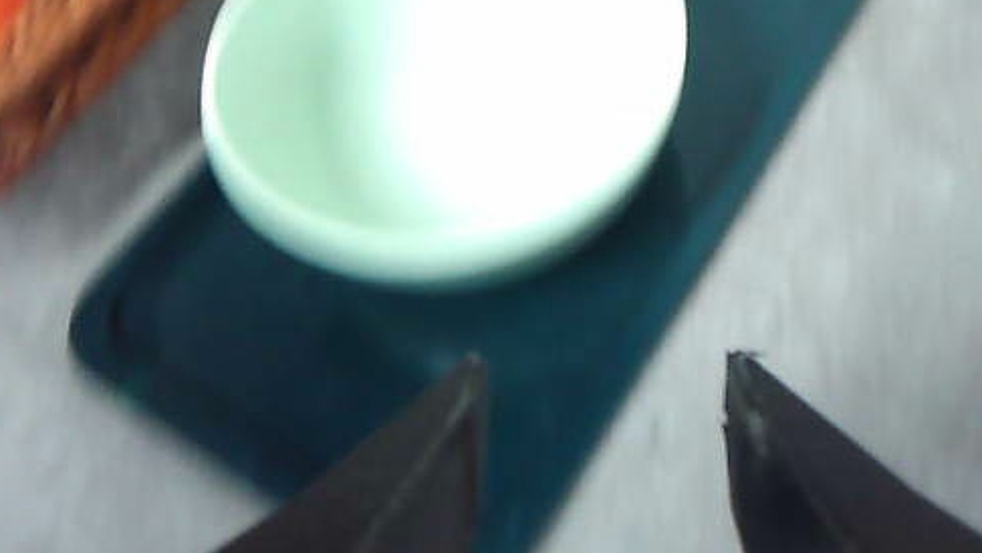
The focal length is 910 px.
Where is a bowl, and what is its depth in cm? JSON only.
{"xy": [444, 67], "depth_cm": 30.0}
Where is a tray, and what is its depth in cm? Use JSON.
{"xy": [273, 360], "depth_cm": 27.3}
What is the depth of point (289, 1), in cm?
26.8
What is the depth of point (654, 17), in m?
0.252
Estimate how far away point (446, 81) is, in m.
0.300
